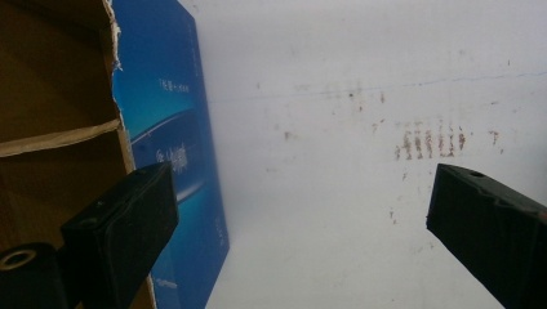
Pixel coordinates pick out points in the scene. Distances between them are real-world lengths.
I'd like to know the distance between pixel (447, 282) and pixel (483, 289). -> Approximately 4.3 centimetres
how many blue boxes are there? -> just one
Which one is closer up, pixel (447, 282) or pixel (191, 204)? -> Pixel (191, 204)
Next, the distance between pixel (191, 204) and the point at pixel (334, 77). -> Approximately 18.1 centimetres
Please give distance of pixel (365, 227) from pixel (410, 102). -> Approximately 14.2 centimetres
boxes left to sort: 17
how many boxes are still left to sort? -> 17 boxes
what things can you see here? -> a blue cardboard box, a marked-up white surface and two black gripper fingers.
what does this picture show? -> a robot gripper's black fingers are over a scuffed white surface, with an open blue cardboard box on the left.
